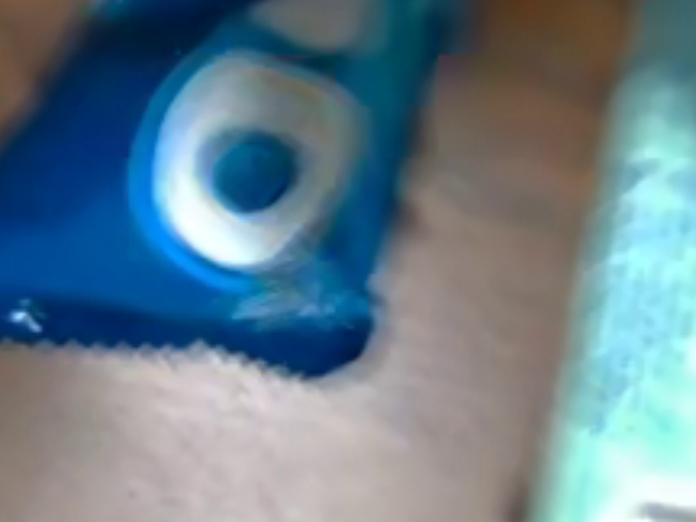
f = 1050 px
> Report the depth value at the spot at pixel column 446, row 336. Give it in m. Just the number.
0.161
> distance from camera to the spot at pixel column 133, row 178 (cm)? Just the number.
11.7
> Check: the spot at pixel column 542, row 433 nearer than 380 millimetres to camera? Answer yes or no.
yes
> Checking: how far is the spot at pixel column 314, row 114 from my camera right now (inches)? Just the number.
4.4
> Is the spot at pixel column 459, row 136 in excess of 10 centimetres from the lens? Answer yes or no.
yes
